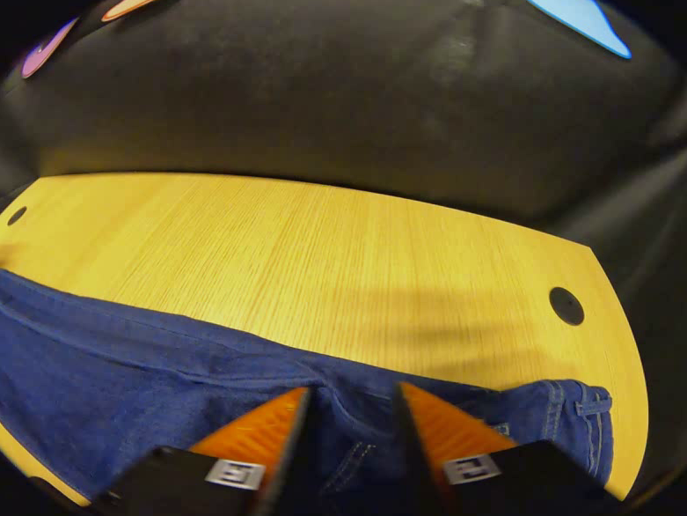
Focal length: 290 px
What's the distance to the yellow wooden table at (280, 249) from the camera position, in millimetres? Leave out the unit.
257
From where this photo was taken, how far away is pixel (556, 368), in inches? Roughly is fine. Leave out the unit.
7
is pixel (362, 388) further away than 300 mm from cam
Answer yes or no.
no
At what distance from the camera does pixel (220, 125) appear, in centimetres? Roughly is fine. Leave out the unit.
28
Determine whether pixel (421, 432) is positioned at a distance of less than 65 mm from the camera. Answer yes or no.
no
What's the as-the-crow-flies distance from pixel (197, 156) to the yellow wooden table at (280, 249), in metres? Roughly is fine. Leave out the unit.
0.21
